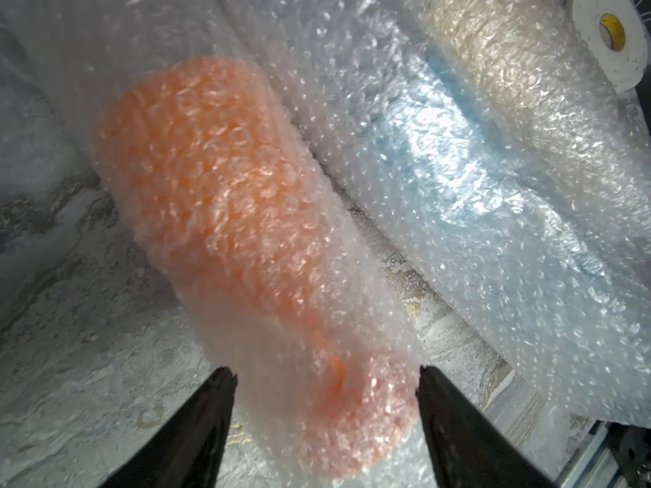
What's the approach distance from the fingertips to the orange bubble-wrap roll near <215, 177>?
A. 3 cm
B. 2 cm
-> A.
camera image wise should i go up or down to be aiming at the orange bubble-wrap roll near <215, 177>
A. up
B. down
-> A.
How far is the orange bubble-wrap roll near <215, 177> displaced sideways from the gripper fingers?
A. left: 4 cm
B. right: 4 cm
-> A.
